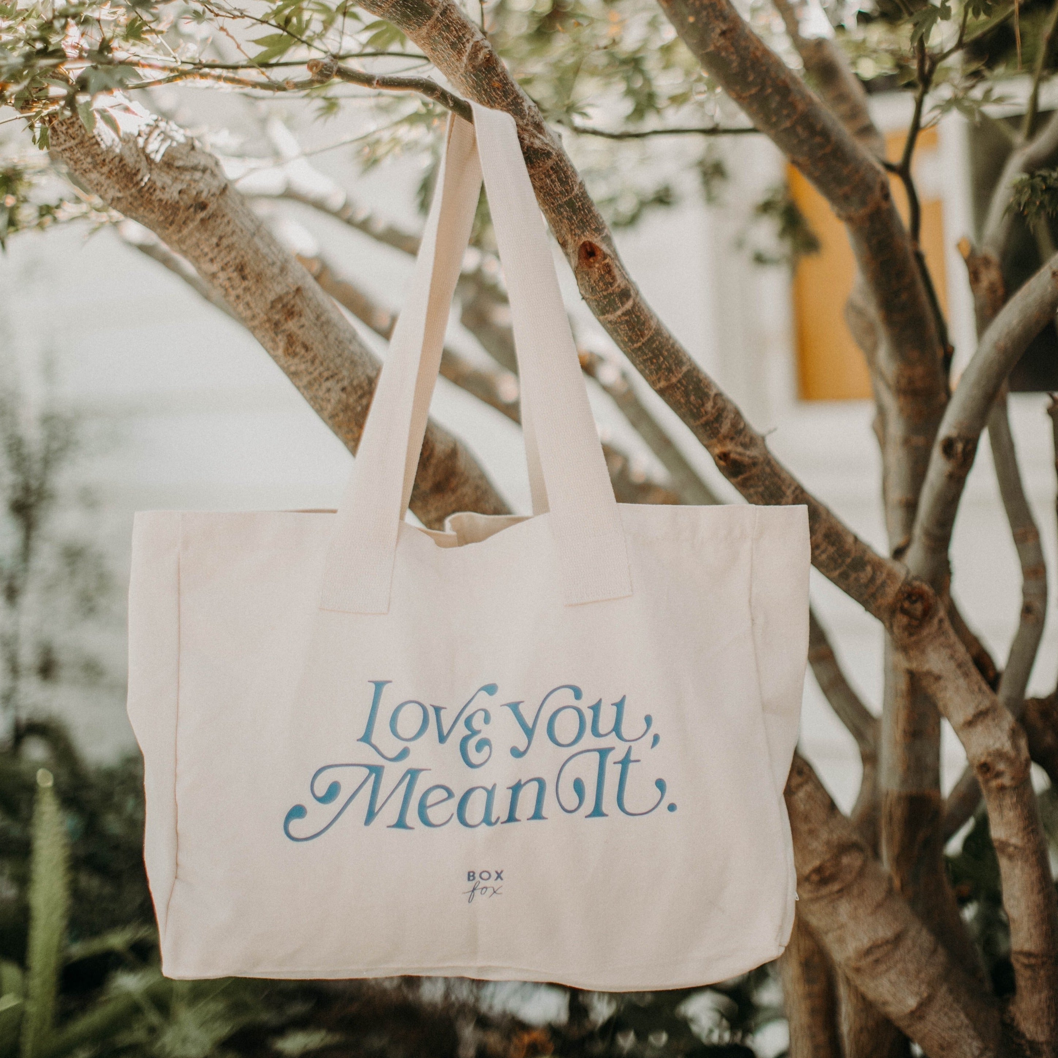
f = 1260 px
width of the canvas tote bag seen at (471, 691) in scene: 49 centimeters.
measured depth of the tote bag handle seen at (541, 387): 92 centimeters.
